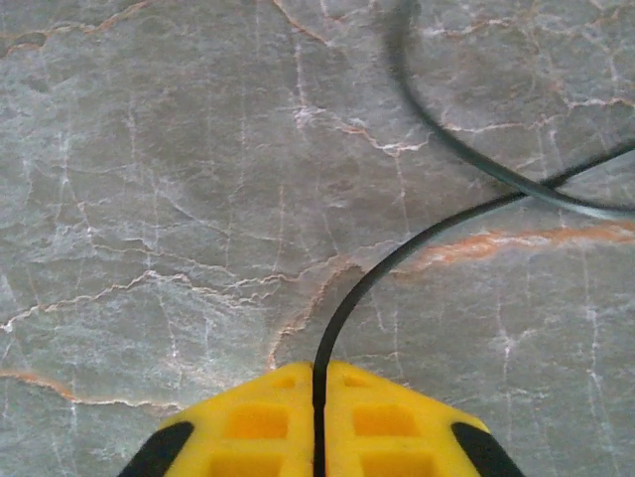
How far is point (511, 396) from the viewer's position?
0.096 metres

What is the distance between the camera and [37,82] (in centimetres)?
11.6

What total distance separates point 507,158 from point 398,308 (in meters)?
0.047

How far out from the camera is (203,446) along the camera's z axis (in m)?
0.057

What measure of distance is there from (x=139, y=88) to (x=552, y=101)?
11.2 centimetres

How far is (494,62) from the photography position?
9.8cm

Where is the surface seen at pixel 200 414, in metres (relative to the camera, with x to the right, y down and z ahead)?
(-0.021, 0.031, 0.066)

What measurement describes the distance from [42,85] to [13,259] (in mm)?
53

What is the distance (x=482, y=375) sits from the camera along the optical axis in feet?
0.317

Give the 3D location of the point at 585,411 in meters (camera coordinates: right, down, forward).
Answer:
(0.064, 0.043, 0.093)

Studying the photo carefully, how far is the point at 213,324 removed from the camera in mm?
107

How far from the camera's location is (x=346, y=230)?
0.102m

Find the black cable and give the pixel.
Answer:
[323,343]

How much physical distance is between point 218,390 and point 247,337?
0.017 metres

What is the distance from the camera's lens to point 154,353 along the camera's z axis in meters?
0.109
